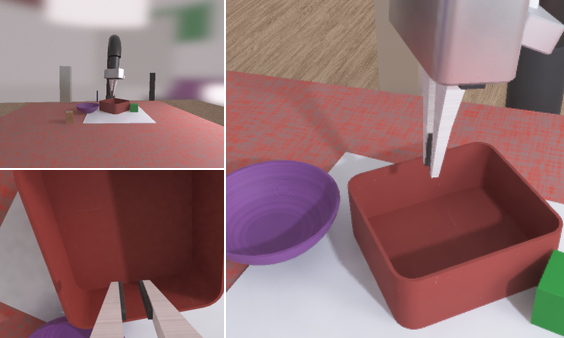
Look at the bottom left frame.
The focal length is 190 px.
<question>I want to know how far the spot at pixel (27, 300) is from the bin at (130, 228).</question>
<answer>Around 15.1 centimetres.</answer>
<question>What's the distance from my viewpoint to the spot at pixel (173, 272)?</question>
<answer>Around 22.9 centimetres.</answer>
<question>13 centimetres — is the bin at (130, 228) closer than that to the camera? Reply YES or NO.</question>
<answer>NO.</answer>
